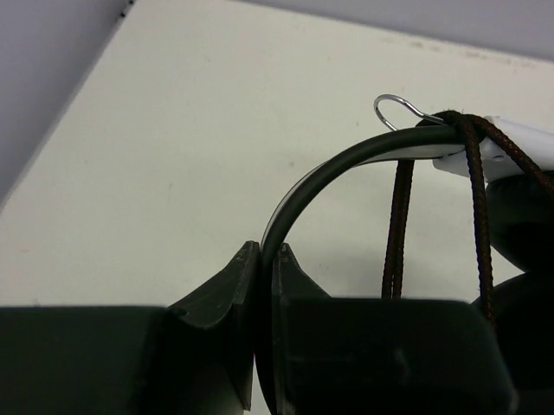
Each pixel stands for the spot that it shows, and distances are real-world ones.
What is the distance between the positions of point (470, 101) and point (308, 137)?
213 millimetres

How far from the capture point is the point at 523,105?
41.9 centimetres

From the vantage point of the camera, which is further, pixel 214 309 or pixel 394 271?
pixel 394 271

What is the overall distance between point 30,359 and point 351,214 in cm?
35.9

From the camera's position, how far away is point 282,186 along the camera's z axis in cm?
39.0

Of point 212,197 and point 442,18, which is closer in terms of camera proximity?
point 212,197

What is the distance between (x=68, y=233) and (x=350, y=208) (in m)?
0.32

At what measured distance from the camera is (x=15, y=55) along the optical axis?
397 mm

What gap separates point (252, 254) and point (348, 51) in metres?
0.42

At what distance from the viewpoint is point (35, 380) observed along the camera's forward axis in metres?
0.03

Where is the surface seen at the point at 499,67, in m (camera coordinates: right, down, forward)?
(0.291, -0.191, 0.442)

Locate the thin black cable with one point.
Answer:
[400,225]

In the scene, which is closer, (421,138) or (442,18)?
(421,138)

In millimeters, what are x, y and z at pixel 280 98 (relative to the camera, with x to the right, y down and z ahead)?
(1, -147, 436)

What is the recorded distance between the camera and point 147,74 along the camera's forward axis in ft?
1.50

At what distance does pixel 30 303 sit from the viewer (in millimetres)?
347

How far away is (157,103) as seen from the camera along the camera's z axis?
1.438 feet

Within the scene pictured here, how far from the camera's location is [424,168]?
393mm
